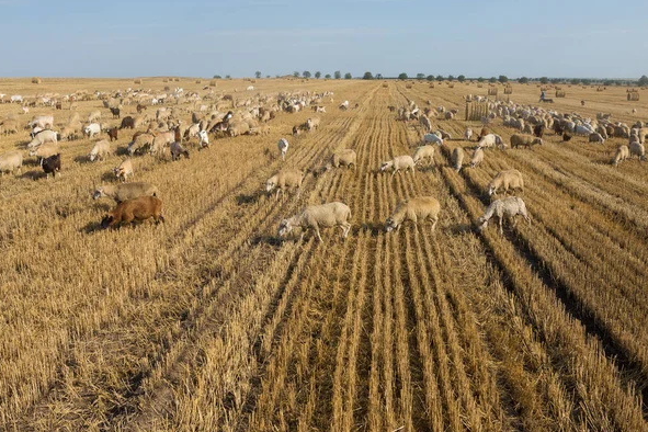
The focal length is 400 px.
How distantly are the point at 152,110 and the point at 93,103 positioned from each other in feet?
42.3

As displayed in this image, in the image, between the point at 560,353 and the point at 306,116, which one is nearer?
the point at 560,353

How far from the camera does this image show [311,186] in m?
17.1

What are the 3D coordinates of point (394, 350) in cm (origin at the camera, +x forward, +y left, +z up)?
(687, -122, -233)

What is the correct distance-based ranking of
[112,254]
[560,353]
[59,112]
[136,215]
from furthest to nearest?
[59,112]
[136,215]
[112,254]
[560,353]

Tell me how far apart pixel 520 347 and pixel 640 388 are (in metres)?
1.68

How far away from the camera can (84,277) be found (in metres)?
9.11

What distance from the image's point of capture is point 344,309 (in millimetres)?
8144

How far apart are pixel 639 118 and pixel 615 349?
143 feet

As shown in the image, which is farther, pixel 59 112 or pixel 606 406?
pixel 59 112

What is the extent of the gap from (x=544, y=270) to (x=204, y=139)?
817 inches

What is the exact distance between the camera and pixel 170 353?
6736mm

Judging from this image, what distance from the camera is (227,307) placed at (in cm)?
821

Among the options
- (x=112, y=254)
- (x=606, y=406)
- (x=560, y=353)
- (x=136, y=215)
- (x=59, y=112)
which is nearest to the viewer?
(x=606, y=406)

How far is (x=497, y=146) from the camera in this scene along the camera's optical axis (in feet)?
84.9

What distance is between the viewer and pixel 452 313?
7.96 m

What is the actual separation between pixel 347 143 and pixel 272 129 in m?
8.07

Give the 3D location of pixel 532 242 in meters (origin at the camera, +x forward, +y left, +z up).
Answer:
(11.07, -5.81, -0.75)

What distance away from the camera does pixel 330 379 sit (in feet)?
20.5

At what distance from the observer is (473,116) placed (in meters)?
41.3

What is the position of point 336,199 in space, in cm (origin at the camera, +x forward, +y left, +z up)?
(1524, -46, 65)

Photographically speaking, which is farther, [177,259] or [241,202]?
[241,202]

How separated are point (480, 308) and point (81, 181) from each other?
1652 centimetres
